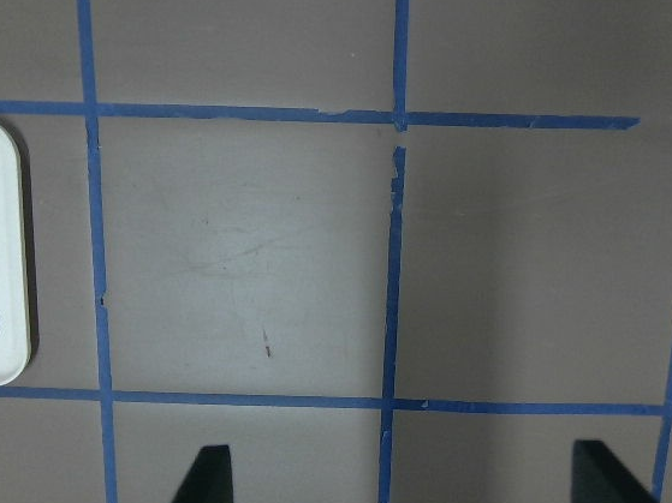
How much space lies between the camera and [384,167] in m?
0.442

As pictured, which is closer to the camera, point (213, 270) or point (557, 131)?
point (557, 131)

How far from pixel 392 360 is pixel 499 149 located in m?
0.196

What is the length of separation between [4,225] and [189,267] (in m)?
0.152

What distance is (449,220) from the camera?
17.62 inches

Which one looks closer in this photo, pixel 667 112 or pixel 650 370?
pixel 667 112

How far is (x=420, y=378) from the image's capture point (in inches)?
18.68

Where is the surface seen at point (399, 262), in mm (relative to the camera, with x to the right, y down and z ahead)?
(53, 9, 456)

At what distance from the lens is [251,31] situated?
0.427m

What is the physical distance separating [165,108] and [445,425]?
352 millimetres

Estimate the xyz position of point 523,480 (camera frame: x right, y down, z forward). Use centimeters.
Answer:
(16.7, 20.5, 48.9)

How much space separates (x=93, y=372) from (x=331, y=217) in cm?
24.6

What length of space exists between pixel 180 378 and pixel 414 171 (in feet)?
0.870

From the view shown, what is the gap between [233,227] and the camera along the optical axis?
1.499 feet

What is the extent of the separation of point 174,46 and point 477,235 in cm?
28.0

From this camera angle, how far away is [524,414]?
47.7 centimetres

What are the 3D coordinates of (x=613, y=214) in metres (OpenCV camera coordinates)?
(0.224, -0.030, 0.440)

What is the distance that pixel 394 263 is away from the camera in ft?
1.497

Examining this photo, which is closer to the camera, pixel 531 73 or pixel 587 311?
pixel 531 73

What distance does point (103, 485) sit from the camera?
50.7 centimetres

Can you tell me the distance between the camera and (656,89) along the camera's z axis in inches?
16.55
